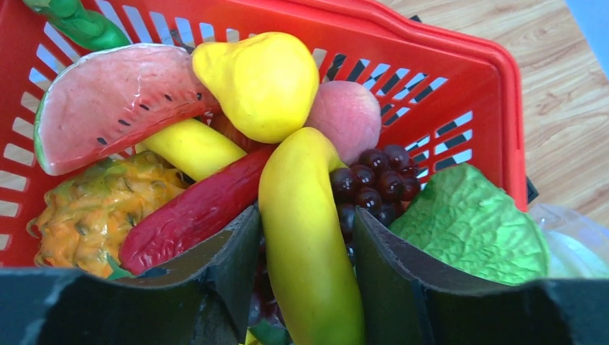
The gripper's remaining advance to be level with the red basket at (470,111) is 10.8 cm.
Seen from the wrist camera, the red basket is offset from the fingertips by 12.5 cm to the right.
